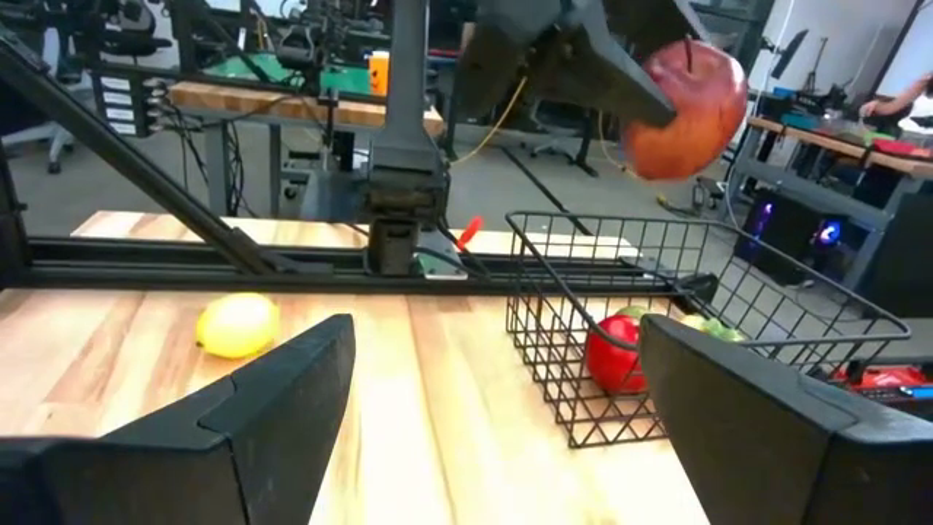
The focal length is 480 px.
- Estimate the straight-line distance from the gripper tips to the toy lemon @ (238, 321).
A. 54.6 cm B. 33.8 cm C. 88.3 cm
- B.
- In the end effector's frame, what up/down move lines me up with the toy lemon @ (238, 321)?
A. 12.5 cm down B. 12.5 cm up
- A.
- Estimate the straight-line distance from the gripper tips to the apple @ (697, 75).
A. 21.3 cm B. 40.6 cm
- A.
